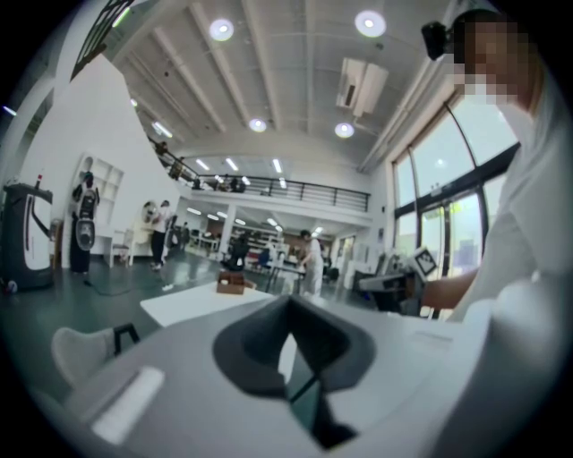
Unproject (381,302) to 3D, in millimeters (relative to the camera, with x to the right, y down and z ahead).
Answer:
(225, 175, 259)

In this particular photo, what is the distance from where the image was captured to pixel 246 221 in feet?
24.447

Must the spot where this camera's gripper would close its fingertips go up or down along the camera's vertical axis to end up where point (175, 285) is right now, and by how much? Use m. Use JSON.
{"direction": "down", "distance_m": 0.985}

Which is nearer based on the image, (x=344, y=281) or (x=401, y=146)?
(x=401, y=146)

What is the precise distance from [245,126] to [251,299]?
7.261 m

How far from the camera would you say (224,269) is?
157.45 inches

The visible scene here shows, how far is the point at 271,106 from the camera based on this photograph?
3.939 metres

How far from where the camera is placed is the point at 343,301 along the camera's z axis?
10.119 ft

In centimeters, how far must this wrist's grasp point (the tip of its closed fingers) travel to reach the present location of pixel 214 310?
70.1

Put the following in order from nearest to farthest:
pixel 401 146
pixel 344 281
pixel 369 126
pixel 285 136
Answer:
1. pixel 401 146
2. pixel 369 126
3. pixel 344 281
4. pixel 285 136

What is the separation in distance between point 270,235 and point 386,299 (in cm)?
532.5

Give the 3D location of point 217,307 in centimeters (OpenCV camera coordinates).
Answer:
(-37.6, 41.8, 61.6)

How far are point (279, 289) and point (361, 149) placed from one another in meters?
6.146

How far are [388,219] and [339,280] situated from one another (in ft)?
10.523

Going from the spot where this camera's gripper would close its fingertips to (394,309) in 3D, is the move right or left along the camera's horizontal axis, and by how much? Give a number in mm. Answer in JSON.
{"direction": "right", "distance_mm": 240}

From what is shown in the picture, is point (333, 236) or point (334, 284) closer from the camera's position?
point (334, 284)

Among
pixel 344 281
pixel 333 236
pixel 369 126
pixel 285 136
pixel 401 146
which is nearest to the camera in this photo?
pixel 401 146

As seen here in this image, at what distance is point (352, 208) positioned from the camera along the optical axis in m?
4.689

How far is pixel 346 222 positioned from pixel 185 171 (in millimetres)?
7053

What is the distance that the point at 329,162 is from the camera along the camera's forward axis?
495.9cm

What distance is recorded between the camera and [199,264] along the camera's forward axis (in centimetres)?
382.2

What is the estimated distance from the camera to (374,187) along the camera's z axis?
14.108 ft

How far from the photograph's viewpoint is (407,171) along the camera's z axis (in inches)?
115.55

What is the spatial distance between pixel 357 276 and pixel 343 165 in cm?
429.3

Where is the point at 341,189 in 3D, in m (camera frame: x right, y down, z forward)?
(2.026, -1.513, 4.734)

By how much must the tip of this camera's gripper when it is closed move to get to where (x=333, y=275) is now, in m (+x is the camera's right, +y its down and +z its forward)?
(1.858, 1.834, 5.030)

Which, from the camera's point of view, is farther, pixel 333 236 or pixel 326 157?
pixel 333 236
